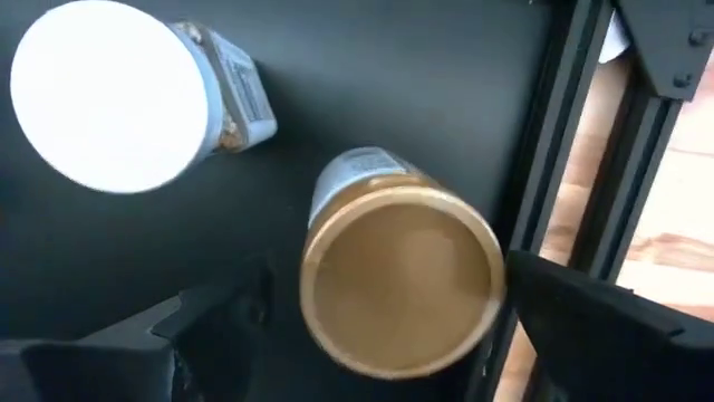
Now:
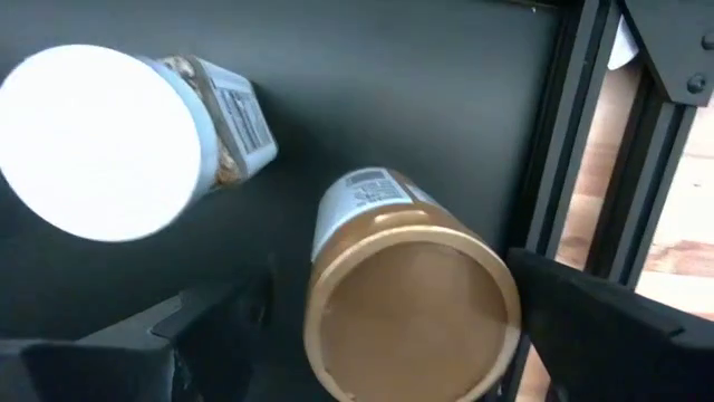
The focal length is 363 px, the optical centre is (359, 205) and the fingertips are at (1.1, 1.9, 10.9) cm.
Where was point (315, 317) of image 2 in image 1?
[310, 273]
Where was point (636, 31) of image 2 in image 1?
[628, 25]
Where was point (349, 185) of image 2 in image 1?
[346, 160]
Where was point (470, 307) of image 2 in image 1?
[454, 273]
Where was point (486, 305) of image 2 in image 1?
[471, 272]
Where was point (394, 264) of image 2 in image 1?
[385, 225]
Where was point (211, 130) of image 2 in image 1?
[219, 91]
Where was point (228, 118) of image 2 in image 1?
[232, 87]
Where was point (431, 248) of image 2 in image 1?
[421, 210]
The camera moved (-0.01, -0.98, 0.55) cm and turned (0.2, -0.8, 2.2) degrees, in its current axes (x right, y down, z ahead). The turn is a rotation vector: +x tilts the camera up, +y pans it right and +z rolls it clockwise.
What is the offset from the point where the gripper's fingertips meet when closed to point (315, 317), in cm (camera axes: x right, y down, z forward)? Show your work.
Match in image 1: (310, 273)
Lens distortion: small
Without the rotation = (310, 273) rotated by (-0.2, 0.8, -2.2) degrees = (318, 276)
Disparity in y = 276 − 317 = -41 px
Pixels from centre = 276 − 205 = 71 px
Depth = (focal length × move down − pixels from centre × move ahead) ÷ disparity = (363 × (-0.98) − 71 × 0.55) ÷ (-41) = (-355.74 − 39.05) ÷ (-41) = -394.79 ÷ (-41) = 9.6 cm
Right of the camera = (x − centre x) × depth ÷ focal length = (315 − 359) × 9.6 ÷ 363 = -1.2 cm
Down from the camera = (y − centre y) × depth ÷ focal length = (317 − 205) × 9.6 ÷ 363 = 3.0 cm
From the fingertips = (right, down, depth) − fingertips = (-1.2, 3.0, 9.6) − (1.1, 1.9, 10.9) = (-2.3, 1.1, -1.3) cm
Between the fingers? maybe
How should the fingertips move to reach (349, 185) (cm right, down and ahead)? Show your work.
Match in image 1: (346, 160)
Lens distortion: small
Without the rotation = (346, 160) rotated by (-0.2, 0.8, -2.2) degrees = (349, 162)
Disparity in y = 162 − 185 = -23 px
Pixels from centre = 162 − 205 = -43 px
Depth = (focal length × move down − pixels from centre × move ahead) ÷ disparity = (363 × (-0.98) − (-43) × 0.55) ÷ (-23) = (-355.74 − (-23.65)) ÷ (-23) = -332.09 ÷ (-23) = 14.4 cm
Right of the camera = (x − centre x) × depth ÷ focal length = (349 − 359) × 14.4 ÷ 363 = -0.4 cm
Down from the camera = (y − centre y) × depth ÷ focal length = (185 − 205) × 14.4 ÷ 363 = -0.8 cm
From the fingertips = (right, down, depth) − fingertips = (-0.4, -0.8, 14.4) − (1.1, 1.9, 10.9) = (-1.5, -2.7, 3.5) cm
Between the fingers? no
